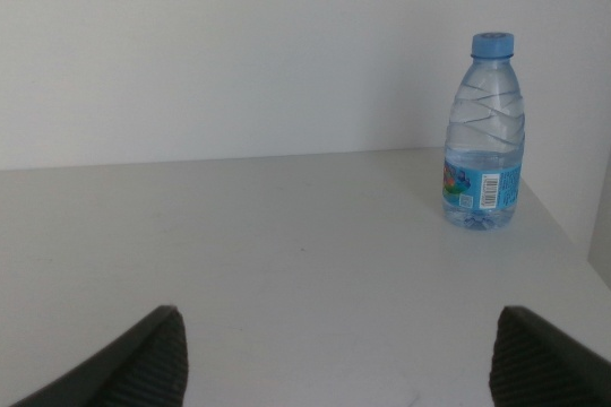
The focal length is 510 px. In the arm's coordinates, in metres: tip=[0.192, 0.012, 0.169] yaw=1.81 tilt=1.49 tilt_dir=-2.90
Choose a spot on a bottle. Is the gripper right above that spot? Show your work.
Bottle: at (487, 136)
Going straight down, the gripper lands: below the image
Gap right in the image ≈ 0.131 m
Gap up in the image ≈ 0.311 m
Image right, in the arm's axes = (cos(yaw), sin(yaw)) = (cos(1.81), sin(1.81)) = (-0.237, 0.972)
Image up, in the arm's axes = (-sin(yaw), cos(yaw)) = (-0.972, -0.237)
Move = gap right × image right + gap up × image up = 0.131 × (-0.237, 0.972) + 0.311 × (-0.972, -0.237) = (-0.333, 0.054) m
Goal = tip + move = (0.192, 0.012) + (-0.333, 0.054) = (-0.141, 0.066) m
Length of the move = √((-0.333)² + 0.054²) = 0.337 m
Lined up (within 0.02 m)? 0.337 ≥ 0.02, so no
